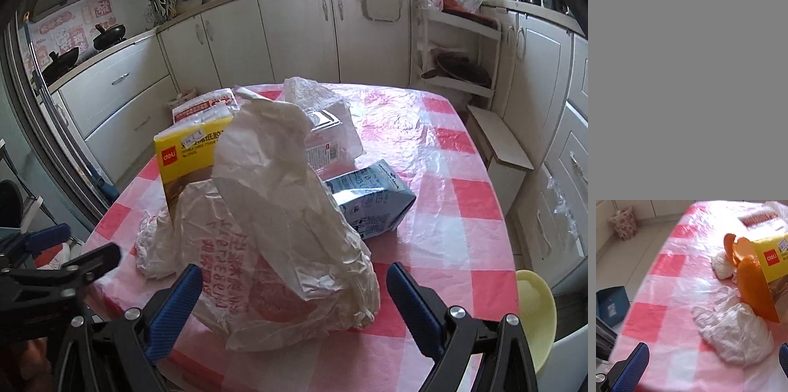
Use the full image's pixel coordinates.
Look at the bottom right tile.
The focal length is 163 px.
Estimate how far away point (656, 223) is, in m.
1.27
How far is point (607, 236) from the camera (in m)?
1.09
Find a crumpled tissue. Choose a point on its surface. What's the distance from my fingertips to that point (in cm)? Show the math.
Where the fingertips would meet: pixel (712, 341), depth ~ 13.1 cm
Crumpled tissue: pixel (735, 335), depth ~ 18.0 cm
Ahead = object depth - fingertip depth = 18.0 - 13.1 = 4.9 cm
Right of the fingertips ~ 2.6 cm
Down from the fingertips ~ 0.8 cm
Distance = sqrt(ahead**2 + right**2 + down**2) = sqrt(4.9**2 + 2.6**2 + 0.8**2) = 5.6 cm
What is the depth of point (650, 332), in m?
0.20
